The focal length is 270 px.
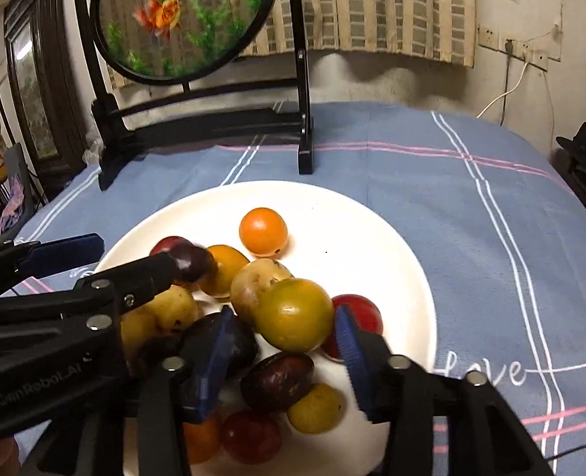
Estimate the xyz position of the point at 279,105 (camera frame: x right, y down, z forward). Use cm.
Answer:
(-2.7, -26.6, 50.0)

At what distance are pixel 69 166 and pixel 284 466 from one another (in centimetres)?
161.9

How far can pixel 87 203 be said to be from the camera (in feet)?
1.097

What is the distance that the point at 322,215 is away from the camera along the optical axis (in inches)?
8.85

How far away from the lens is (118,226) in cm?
27.2

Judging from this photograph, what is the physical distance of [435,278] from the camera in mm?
187

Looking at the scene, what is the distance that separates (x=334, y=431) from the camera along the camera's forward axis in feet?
0.383

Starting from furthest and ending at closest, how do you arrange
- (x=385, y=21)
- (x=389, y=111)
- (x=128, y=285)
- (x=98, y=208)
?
(x=385, y=21) > (x=389, y=111) > (x=98, y=208) > (x=128, y=285)

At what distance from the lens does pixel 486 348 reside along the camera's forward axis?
0.452ft

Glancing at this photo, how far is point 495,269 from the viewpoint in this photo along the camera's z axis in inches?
7.10

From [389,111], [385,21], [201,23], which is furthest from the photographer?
[385,21]

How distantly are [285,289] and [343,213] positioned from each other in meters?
0.110

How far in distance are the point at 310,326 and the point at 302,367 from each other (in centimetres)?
2.3

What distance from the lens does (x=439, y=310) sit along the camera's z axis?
0.168 m

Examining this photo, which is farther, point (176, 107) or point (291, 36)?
point (176, 107)

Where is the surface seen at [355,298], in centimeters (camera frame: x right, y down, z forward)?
(3.5, 3.3, 14.4)

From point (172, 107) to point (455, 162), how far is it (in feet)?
3.764

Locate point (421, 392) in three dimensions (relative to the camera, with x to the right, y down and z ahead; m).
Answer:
(0.036, 0.043, 0.061)

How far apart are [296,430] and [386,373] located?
8.4cm

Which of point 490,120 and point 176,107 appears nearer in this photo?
point 490,120

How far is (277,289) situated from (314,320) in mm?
23

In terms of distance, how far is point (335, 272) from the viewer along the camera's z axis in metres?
0.201

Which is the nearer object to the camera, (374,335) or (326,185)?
(374,335)
